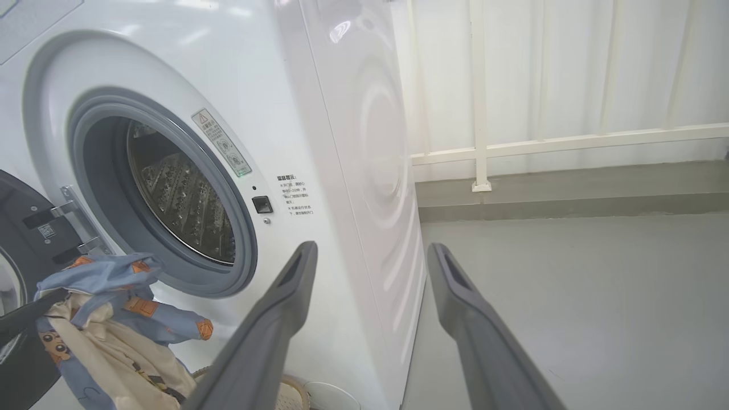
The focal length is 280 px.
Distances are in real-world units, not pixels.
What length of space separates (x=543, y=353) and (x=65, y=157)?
937 mm

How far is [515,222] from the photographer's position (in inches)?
39.69

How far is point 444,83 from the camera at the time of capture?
3.383ft

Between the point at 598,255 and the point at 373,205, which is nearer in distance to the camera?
the point at 373,205

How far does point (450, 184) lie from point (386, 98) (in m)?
0.857

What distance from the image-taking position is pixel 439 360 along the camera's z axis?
61.6 cm

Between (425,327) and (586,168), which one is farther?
(586,168)

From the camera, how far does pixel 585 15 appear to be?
802 millimetres

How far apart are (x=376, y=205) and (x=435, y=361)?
0.405 meters

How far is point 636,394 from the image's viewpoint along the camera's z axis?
463 mm

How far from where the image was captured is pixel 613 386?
19.14 inches

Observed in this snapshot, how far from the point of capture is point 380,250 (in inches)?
17.29

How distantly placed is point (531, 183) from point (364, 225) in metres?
1.004

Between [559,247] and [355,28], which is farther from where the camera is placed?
[559,247]

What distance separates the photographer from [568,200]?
3.095 ft

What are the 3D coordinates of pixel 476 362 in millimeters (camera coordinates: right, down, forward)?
(28, 34, 69)

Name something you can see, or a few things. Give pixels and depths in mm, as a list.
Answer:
- pale railing [478, 114]: 1013 mm

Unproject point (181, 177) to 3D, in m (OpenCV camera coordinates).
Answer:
(-0.431, -0.118, 0.658)
